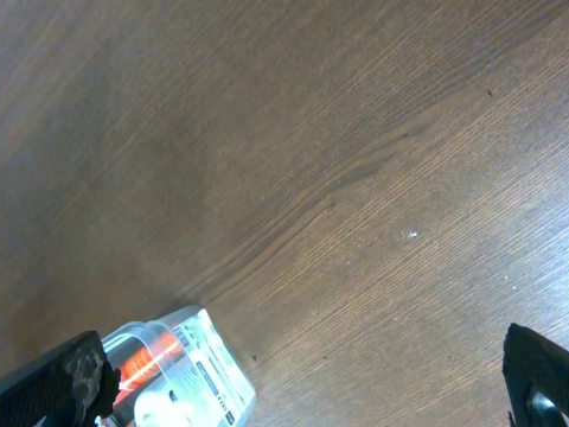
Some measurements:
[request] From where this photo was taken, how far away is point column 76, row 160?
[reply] Roughly 40.4cm.
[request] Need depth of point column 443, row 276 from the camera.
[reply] Roughly 31.0cm.
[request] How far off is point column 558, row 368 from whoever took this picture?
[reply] Roughly 7.1cm.
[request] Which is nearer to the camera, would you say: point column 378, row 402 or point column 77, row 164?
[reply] Point column 378, row 402.
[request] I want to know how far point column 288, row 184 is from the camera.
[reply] Roughly 34.1cm.
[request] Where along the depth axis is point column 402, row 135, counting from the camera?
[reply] Roughly 31.2cm.
